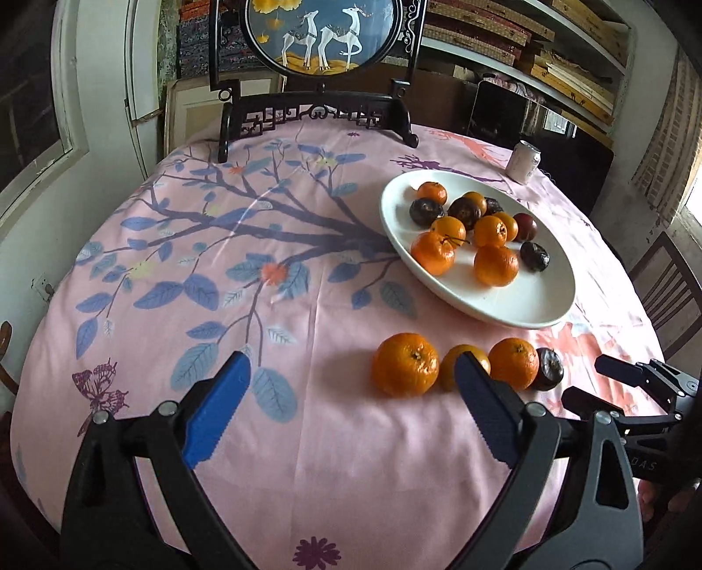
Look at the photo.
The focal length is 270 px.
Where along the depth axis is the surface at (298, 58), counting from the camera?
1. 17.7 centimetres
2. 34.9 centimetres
2
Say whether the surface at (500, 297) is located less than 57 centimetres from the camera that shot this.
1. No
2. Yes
2
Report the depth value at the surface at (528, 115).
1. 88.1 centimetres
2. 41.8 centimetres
1
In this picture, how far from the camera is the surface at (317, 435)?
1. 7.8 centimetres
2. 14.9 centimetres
2
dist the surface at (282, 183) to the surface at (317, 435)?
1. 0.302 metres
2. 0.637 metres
1
